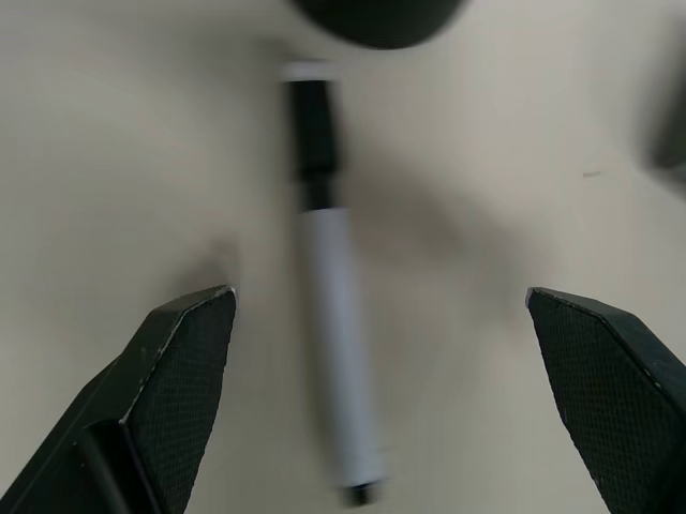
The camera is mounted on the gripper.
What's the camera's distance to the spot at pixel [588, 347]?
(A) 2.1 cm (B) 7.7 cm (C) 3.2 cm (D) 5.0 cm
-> B
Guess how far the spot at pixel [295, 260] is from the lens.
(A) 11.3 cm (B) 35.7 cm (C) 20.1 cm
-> A
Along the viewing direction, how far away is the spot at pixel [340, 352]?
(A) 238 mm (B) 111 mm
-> B
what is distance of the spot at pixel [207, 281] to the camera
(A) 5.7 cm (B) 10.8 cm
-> B
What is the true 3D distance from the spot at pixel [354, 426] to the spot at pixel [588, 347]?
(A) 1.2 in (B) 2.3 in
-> B
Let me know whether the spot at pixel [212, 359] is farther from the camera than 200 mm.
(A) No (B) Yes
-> A
